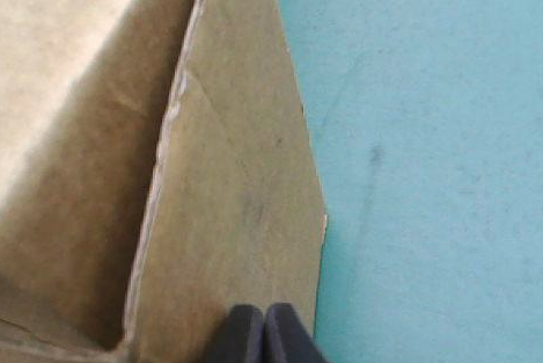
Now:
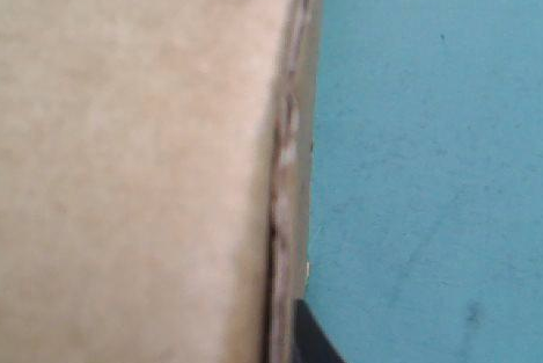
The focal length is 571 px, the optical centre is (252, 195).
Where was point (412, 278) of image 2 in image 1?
[326, 138]
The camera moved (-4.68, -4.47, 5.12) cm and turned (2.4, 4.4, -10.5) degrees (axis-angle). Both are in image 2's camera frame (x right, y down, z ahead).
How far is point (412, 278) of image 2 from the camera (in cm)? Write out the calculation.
Match in image 1: (326, 138)
Lens distortion: small
Without the rotation = (326, 138) rotated by (-2.4, -4.4, 10.5) degrees = (289, 173)
Parallax in x = 289 − 412 = -123 px
Pixels from centre = 289 − 252 = 37 px
Depth = (focal length × move right − pixels from centre × move ahead) ÷ parallax = (571 × (-4.68) − 37 × 5.12) ÷ (-123) = (-2672.28 − 189.44) ÷ (-123) = -2861.72 ÷ (-123) = 23.3 cm
